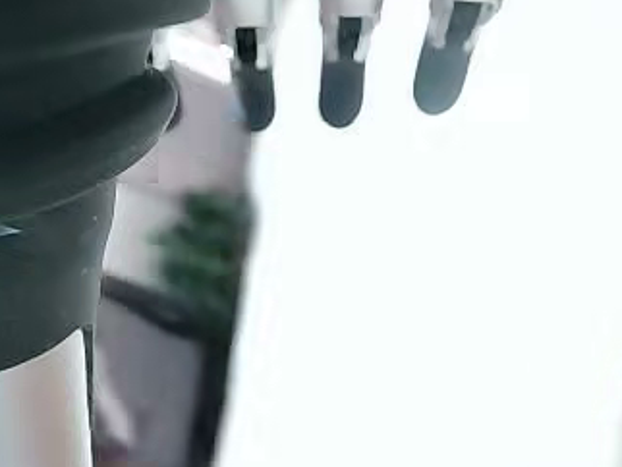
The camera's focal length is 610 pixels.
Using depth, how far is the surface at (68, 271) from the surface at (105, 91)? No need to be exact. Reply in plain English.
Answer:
2 cm or so.
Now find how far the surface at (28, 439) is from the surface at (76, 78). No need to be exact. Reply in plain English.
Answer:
I get 5 cm.
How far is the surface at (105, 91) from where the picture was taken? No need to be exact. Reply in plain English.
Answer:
Looks like 6 cm.
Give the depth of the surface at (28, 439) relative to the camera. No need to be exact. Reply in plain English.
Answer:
It's roughly 8 cm from the lens.
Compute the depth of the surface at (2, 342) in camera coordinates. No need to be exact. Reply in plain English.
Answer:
Close to 7 cm.
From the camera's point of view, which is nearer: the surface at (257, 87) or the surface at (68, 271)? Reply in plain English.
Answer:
Going with the surface at (68, 271).
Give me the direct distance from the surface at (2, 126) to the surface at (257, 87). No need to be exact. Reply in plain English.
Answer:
About 12 cm, straight-line.
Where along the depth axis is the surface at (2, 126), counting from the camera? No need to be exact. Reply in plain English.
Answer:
5 cm.
